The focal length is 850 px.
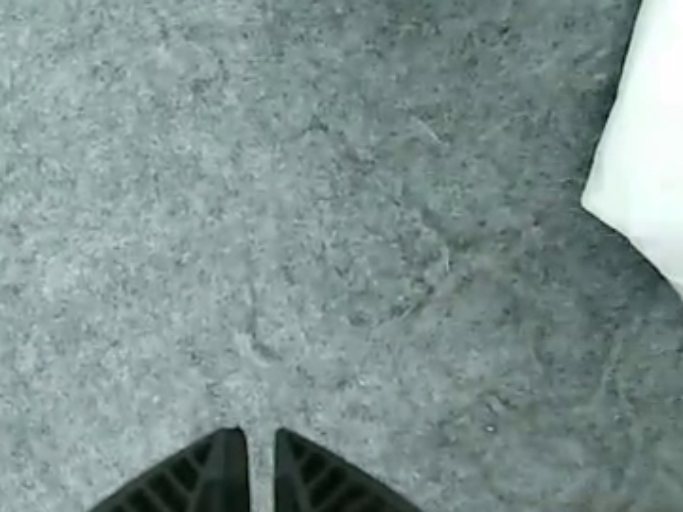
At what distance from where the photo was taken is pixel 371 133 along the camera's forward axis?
0.252 meters

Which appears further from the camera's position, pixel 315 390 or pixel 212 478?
pixel 315 390

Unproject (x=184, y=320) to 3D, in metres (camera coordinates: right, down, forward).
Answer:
(-0.048, 0.019, 0.257)

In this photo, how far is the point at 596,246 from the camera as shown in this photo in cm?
24.9

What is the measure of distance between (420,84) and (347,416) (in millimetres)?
100

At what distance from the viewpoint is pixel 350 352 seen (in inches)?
9.98

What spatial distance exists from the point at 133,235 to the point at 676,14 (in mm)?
163

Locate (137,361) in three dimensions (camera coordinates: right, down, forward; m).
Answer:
(-0.063, 0.032, 0.258)

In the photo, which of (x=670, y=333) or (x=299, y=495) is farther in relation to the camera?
(x=670, y=333)

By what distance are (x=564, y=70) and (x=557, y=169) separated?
0.027m

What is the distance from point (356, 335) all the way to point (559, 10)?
10.8 cm

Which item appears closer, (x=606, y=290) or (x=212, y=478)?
(x=212, y=478)

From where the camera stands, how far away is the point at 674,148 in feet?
0.779

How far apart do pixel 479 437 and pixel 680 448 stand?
56 mm

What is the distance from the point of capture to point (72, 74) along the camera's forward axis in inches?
10.11

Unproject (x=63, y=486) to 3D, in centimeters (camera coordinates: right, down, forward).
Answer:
(-8.7, 7.2, 26.0)

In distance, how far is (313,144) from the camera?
25.3 cm

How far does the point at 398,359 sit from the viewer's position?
0.830ft

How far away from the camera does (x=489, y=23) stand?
0.250 meters

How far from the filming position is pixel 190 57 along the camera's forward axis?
0.255 metres

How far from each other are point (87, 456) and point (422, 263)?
0.119 meters
